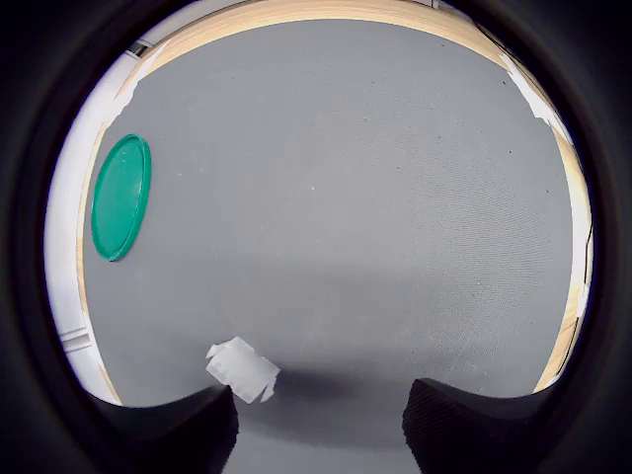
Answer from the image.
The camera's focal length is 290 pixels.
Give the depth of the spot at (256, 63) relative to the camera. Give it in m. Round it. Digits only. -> 0.11
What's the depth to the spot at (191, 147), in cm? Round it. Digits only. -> 12
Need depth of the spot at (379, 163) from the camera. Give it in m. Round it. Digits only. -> 0.10
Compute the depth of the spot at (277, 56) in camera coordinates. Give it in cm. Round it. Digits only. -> 11
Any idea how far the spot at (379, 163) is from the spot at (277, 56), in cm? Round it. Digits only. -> 8
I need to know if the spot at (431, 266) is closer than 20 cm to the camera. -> Yes
